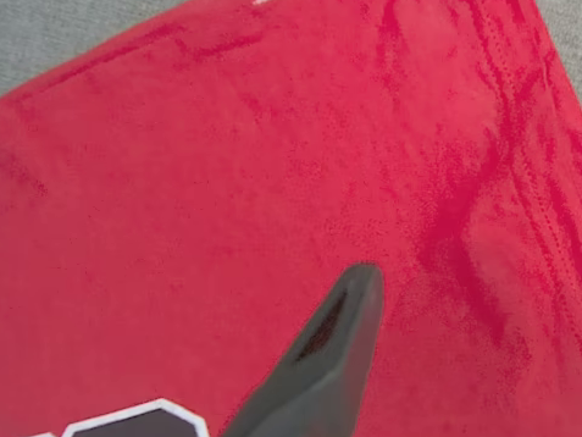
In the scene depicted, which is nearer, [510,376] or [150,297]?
[510,376]

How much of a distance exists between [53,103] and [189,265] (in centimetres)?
7.9

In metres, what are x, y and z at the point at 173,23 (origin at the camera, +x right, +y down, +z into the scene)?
(-0.039, -0.069, 0.233)

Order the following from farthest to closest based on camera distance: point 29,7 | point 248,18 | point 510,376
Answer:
point 29,7
point 248,18
point 510,376

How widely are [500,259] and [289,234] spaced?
0.07m

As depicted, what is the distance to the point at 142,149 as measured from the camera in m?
0.24

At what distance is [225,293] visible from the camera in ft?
0.73

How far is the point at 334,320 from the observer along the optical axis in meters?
0.09

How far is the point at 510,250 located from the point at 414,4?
0.09 meters

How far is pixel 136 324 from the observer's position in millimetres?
232

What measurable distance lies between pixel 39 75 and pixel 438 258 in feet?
0.53

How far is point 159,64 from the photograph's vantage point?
0.773ft

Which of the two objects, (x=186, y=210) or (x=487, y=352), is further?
(x=186, y=210)

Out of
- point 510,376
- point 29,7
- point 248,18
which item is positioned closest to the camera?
point 510,376

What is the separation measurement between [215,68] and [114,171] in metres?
0.05

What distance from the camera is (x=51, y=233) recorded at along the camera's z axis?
0.801 ft

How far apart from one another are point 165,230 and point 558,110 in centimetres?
14.3

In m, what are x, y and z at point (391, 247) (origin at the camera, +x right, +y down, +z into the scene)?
(0.033, 0.010, 0.203)

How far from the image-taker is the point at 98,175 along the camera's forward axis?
0.24m

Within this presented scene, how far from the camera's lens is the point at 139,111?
0.24m

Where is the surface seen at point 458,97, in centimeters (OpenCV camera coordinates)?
(5.4, -4.1, 19.4)

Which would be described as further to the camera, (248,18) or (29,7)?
(29,7)

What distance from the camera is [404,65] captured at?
201mm
